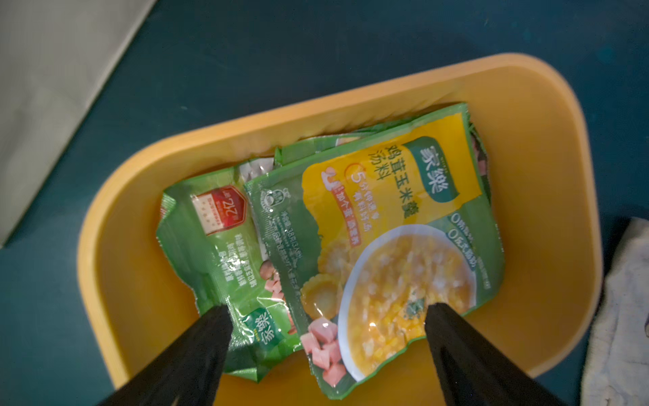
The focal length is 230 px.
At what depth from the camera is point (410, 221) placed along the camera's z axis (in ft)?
0.457

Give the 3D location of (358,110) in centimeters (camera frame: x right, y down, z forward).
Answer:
(1.7, -3.8, 11.3)

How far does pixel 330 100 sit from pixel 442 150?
89 millimetres

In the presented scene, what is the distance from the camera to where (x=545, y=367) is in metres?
0.128

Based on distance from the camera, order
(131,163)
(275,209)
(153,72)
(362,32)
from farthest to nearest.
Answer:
(362,32)
(153,72)
(275,209)
(131,163)

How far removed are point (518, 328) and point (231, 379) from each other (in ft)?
0.595

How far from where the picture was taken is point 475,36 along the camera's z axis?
0.184 metres

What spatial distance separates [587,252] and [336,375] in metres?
0.158

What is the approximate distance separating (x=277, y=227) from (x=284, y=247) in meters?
0.011

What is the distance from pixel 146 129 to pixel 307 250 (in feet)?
0.412

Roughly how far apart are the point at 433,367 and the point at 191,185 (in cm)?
17.1

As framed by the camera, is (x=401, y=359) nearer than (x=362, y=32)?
Yes

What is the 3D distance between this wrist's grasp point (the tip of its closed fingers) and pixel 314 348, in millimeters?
43

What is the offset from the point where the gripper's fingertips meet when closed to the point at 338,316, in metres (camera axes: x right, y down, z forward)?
(0.008, 0.013, 0.032)

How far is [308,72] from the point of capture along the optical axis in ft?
0.531

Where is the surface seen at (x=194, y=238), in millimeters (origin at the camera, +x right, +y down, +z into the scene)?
(-71, 22, 124)

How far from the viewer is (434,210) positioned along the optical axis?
0.144 meters

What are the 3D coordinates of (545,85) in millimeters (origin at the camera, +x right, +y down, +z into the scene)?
(118, -54, 121)

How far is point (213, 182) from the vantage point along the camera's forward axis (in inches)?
4.98

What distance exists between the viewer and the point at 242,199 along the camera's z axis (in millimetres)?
133

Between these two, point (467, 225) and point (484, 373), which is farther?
point (467, 225)

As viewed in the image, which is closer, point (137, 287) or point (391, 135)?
point (137, 287)

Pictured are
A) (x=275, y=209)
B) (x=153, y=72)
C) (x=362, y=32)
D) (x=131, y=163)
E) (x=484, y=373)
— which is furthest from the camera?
(x=362, y=32)

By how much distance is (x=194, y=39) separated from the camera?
0.485 ft

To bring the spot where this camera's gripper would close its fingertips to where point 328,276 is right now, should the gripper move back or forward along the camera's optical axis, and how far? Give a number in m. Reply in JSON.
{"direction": "forward", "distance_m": 0.033}

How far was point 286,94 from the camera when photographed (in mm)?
160

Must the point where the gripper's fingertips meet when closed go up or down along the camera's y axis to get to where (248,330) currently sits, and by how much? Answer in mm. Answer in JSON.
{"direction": "down", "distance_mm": 27}
